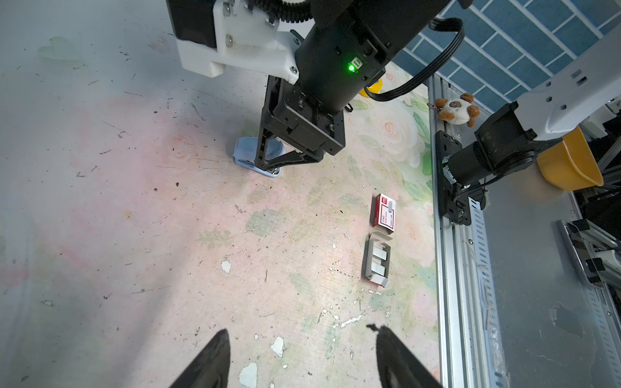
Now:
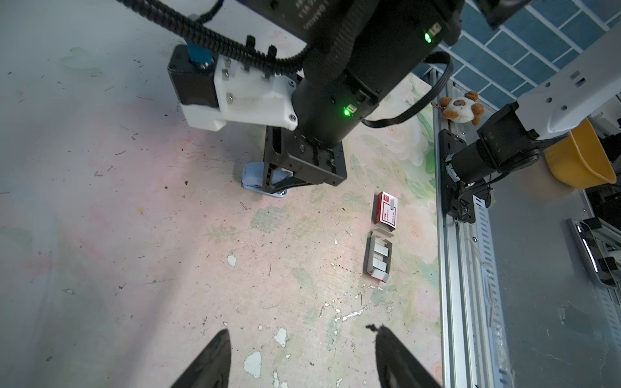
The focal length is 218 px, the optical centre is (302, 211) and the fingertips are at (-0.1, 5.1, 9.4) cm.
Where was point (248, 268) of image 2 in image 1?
[244, 274]
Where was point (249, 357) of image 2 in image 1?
[245, 368]
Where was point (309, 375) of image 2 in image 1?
[306, 385]
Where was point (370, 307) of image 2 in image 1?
[368, 312]
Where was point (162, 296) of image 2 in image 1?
[151, 306]
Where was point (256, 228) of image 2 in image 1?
[251, 232]
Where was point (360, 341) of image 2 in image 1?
[358, 348]
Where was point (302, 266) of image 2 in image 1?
[299, 272]
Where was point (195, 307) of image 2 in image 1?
[187, 317]
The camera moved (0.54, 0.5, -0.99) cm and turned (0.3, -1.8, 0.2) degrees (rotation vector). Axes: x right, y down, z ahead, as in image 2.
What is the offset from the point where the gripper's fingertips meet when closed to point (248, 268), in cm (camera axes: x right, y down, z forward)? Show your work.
Match in image 1: (244, 274)
Lens distortion: small
With the camera's turn undone = (244, 274) rotated by (-0.3, 1.8, -0.2) degrees = (251, 275)
Parallax in y = 275 − 268 = 7 px, too small to triangulate
Depth by eye ≈ 24.7 cm
Right of the camera ≈ -6.0 cm
Down from the camera ≈ 6.0 cm
From the fingertips = (right, down, depth) − fingertips = (-6.0, 6.0, 24.7) − (-0.1, 5.1, 9.4) = (-5.9, 0.9, 15.3) cm
Between the fingers? no
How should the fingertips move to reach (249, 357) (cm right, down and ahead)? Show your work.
Match in image 1: (245, 368)
Lens distortion: small
With the camera's turn undone = (245, 368) rotated by (-0.3, 1.8, -0.2) degrees = (253, 369)
Parallax in y = 369 − 357 = 12 px
Pixels from centre = 369 − 211 = 158 px
Depth = (focal length × move down − pixels from centre × move ahead) ÷ parallax = (218 × 0.5 − 158 × (-0.99)) ÷ 12 = (109 − (-156.42)) ÷ 12 = 265.42 ÷ 12 = 22.1 cm
Right of the camera ≈ -5.3 cm
Down from the camera ≈ 13.8 cm
From the fingertips = (right, down, depth) − fingertips = (-5.3, 13.8, 22.1) − (-0.1, 5.1, 9.4) = (-5.2, 8.7, 12.7) cm
Between the fingers? no
